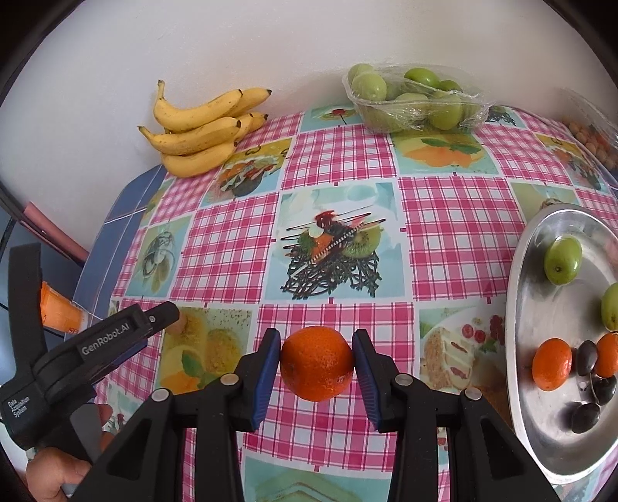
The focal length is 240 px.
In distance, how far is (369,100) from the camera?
0.691 feet

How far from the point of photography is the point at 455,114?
0.639ft

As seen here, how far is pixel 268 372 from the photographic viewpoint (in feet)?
0.29

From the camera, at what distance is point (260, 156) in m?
0.30

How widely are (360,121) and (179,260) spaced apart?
0.30 metres

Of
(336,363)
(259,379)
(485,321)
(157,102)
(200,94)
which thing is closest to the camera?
(259,379)

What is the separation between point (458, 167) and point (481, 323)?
15.9cm

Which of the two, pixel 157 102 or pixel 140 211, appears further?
pixel 140 211

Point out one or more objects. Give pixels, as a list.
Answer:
- metal plate (541,433)

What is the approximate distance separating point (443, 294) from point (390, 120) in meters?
0.20

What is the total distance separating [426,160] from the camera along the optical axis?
8.32 inches

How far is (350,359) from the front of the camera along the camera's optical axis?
10.9cm

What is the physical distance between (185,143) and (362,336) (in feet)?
1.22

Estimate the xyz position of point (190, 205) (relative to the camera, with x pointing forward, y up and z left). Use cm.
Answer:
(29.7, 9.5, 17.6)

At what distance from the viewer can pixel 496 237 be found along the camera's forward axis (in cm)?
15.8

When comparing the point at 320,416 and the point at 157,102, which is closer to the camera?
the point at 320,416

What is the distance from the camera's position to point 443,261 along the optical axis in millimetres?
167

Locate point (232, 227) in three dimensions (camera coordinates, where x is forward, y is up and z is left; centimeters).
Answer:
(24.9, 4.9, 8.9)
